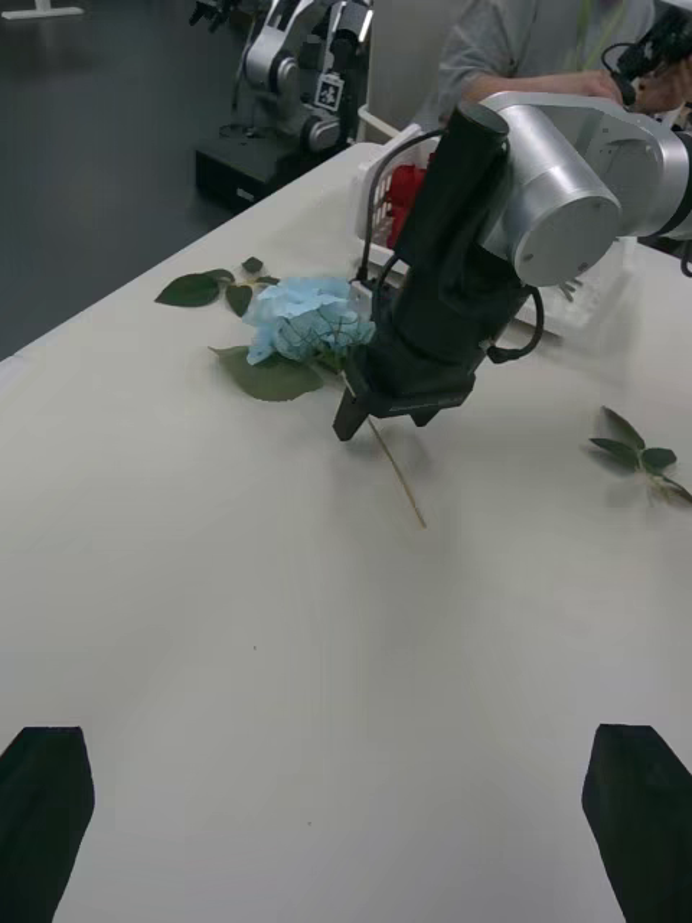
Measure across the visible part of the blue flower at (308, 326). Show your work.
Real span: about 8.0 cm
Edge pixels: (306, 279), (311, 360)
Span in the image = sqrt((311 - 306)^2 + (360 - 279)^2) = 81 px
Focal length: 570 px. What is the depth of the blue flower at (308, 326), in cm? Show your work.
Distance = focal length * real span / span in the image = 570 * 8.0 / 81 = 56.3 cm
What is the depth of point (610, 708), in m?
0.42
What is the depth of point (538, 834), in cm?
35.5
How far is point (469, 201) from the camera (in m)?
0.35
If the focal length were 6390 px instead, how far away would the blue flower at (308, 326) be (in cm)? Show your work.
Distance = focal length * real span / span in the image = 6390 * 8.0 / 81 = 631.1 cm
